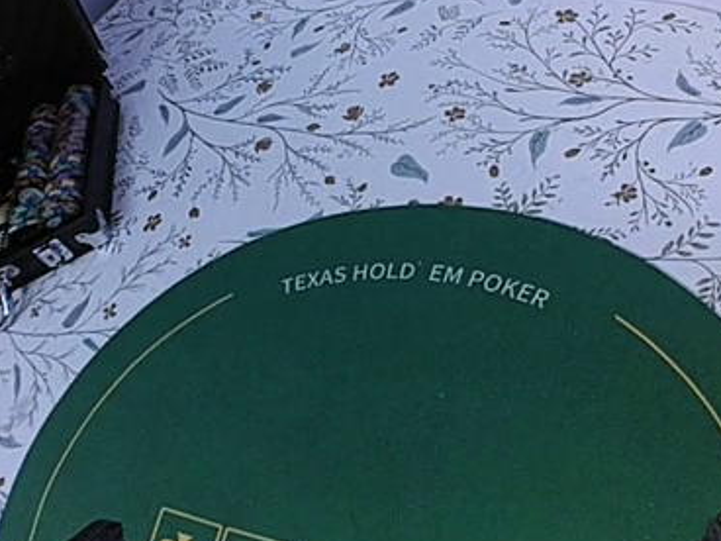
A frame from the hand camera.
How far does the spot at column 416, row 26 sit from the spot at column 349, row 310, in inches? Approximately 10.4 in
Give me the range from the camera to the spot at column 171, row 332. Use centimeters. Approximately 42.6 cm
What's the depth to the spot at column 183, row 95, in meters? Approximately 0.590 m
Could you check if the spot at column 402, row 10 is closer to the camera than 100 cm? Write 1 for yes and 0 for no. 1
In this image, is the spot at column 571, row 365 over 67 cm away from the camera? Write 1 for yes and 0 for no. 0
